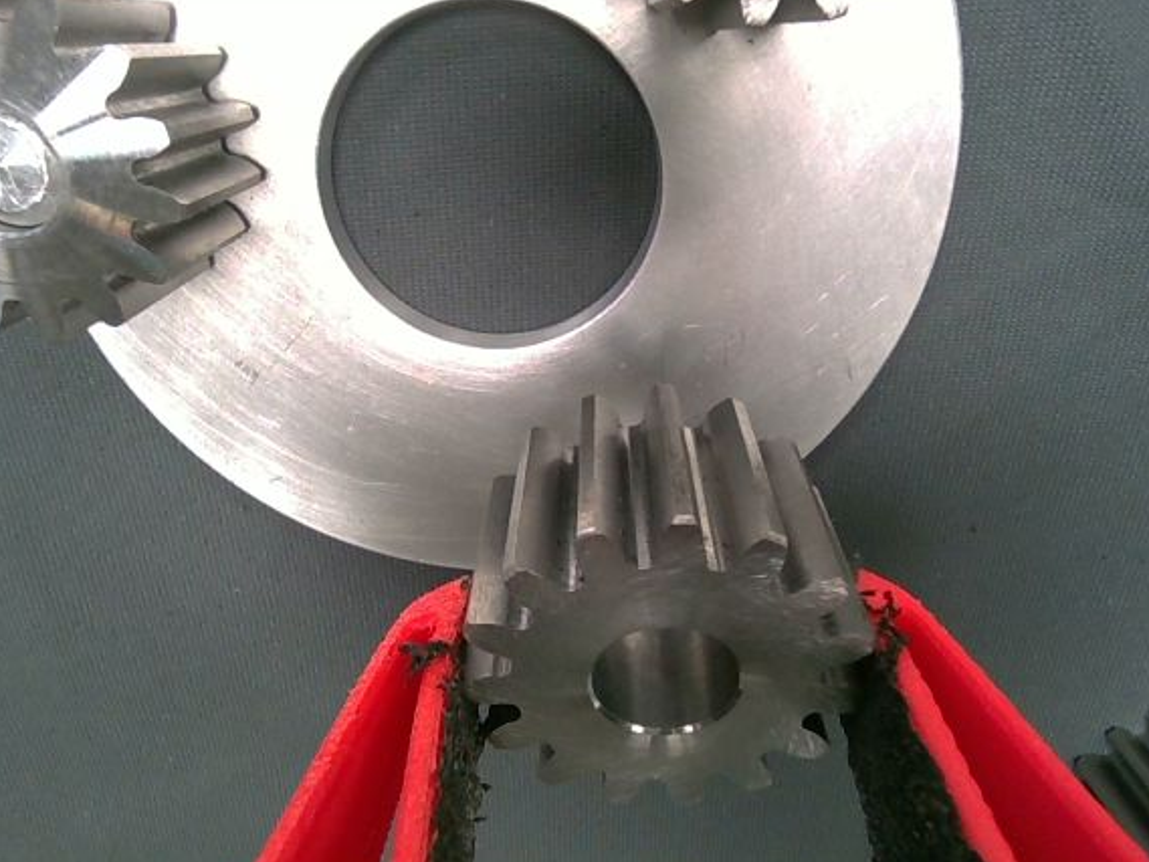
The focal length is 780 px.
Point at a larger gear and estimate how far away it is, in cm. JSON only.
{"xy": [665, 618], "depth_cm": 7.6}
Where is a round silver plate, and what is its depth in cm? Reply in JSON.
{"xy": [368, 418], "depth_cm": 12.9}
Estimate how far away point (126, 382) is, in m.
0.13
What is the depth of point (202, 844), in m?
0.18
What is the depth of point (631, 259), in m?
0.12
